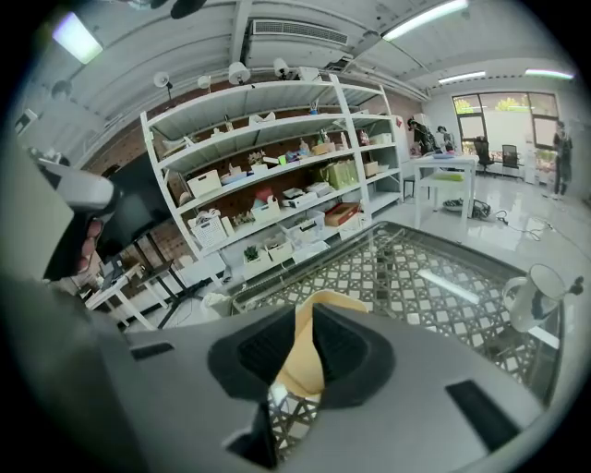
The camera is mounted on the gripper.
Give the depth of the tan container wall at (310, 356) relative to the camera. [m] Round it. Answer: 0.19 meters
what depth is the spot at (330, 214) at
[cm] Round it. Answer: 186 centimeters
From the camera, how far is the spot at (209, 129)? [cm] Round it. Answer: 125 centimeters
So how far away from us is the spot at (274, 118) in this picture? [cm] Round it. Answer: 108 centimeters
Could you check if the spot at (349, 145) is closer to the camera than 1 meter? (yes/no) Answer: no
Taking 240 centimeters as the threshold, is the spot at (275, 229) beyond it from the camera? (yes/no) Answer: no
